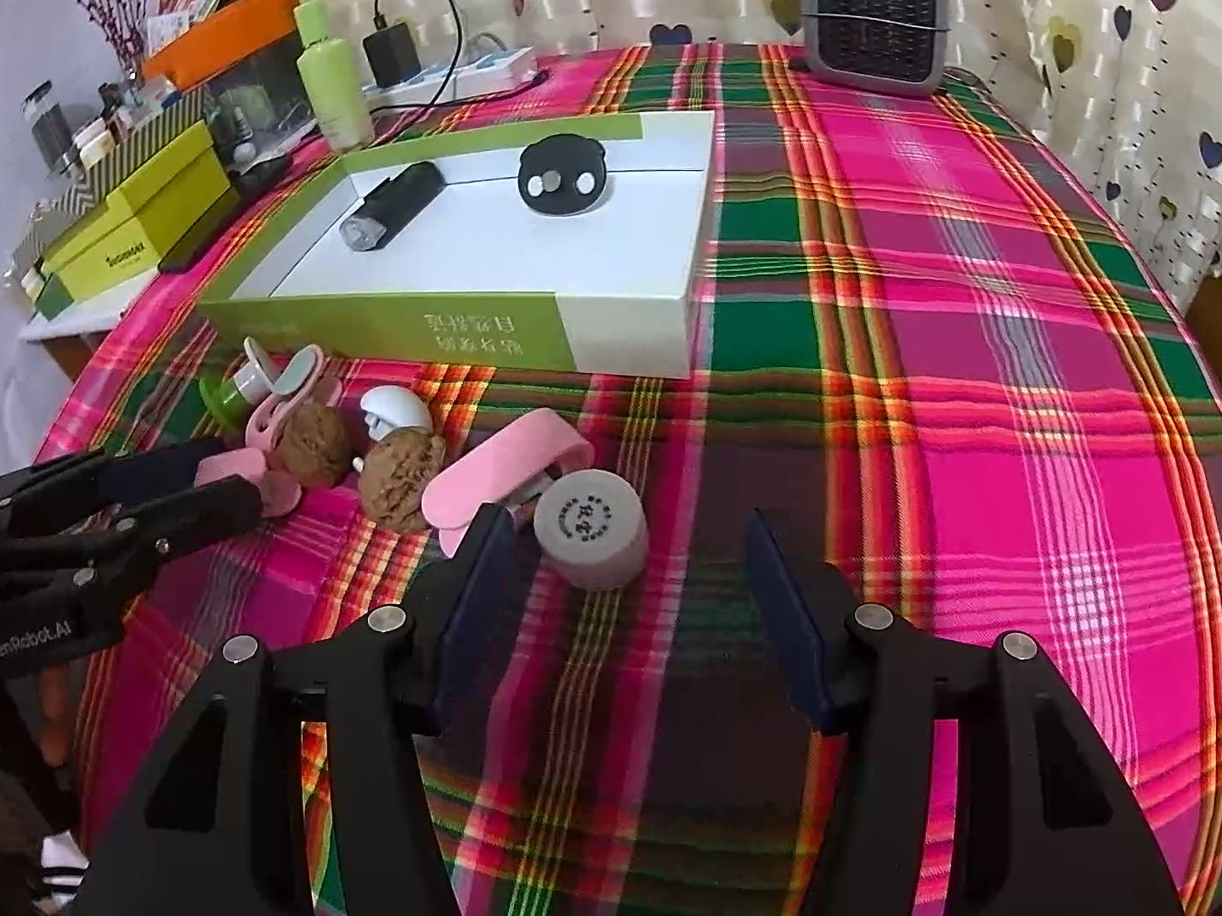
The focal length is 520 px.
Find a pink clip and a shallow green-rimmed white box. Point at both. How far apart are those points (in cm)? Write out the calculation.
Pink clip: at (540, 441), depth ~ 13.6 cm
Shallow green-rimmed white box: at (630, 302), depth ~ 15.0 cm
Offset across the image ~ 4.5 cm
Depth offset = 15.0 - 13.6 = 1.4 cm
Straight-line distance = sqrt(offset across the image**2 + depth offset**2) = sqrt(4.5**2 + 1.4**2) = 4.7 cm
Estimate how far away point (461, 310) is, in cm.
16.6
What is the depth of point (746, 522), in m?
0.134
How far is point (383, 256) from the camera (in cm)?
25.0
